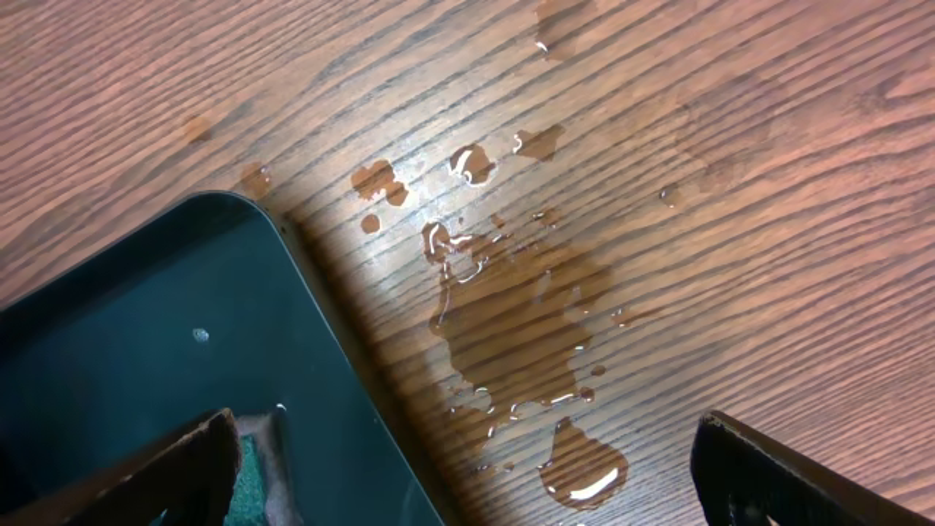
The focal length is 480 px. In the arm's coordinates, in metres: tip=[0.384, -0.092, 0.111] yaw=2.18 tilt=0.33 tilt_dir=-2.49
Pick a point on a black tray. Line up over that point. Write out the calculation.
Black tray: pixel (111, 374)
Where the gripper would land: (467, 313)
Gap right in the image ≈ -0.164 m
Gap up in the image ≈ -0.031 m
Image right, in the arm's axes = (cos(yaw), sin(yaw)) = (cos(2.18), sin(2.18)) = (-0.572, 0.820)
Image up, in the arm's axes = (-sin(yaw), cos(yaw)) = (-0.820, -0.572)
Move = gap right · image right + gap up · image up = -0.164 · (-0.572, 0.820) + (-0.031) · (-0.820, -0.572) = (0.119, -0.117) m
New position = tip + move = (0.384, -0.092) + (0.119, -0.117) = (0.503, -0.209) m
Distance to move = √(0.119² + (-0.117)²) = 0.167 m
Already lined up (within 0.02 m)? 0.167 ≥ 0.02, so no
